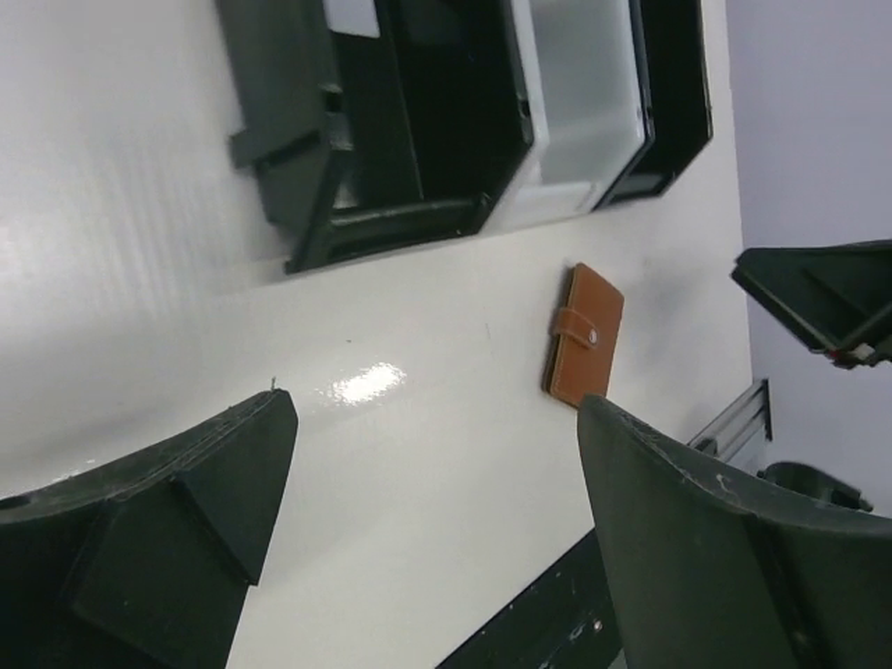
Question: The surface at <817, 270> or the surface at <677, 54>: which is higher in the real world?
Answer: the surface at <817, 270>

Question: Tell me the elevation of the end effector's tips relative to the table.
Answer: 13.3 centimeters

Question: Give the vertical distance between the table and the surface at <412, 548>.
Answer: 0.0 centimeters

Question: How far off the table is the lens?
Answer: 24.4 centimeters

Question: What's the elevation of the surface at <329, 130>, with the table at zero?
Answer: 8.0 centimeters

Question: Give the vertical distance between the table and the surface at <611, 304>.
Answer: 1.5 centimeters

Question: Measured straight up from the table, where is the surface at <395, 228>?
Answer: 4.0 centimeters

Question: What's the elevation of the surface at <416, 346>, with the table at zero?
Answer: 0.0 centimeters

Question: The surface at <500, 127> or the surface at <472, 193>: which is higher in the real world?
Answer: the surface at <500, 127>

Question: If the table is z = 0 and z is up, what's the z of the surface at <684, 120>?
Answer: 6.0 centimeters

